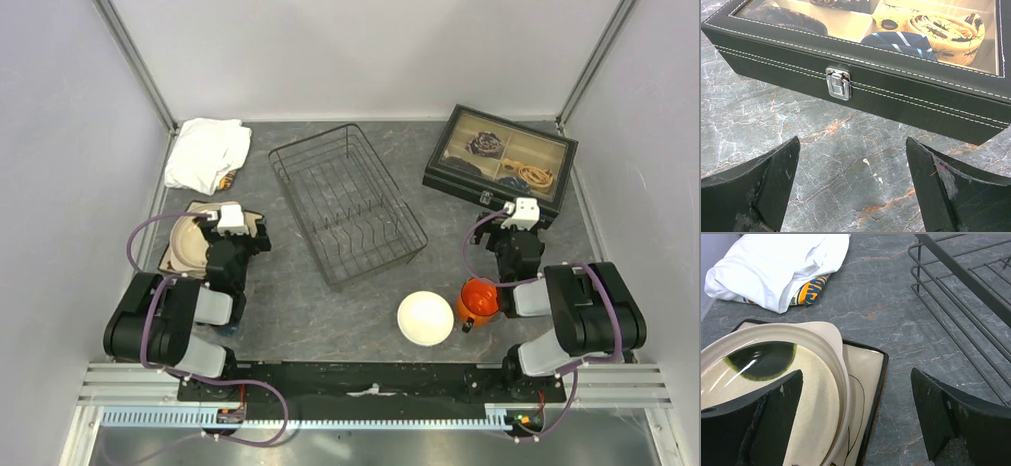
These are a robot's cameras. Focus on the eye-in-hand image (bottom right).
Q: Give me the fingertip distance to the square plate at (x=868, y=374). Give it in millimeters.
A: 65 millimeters.
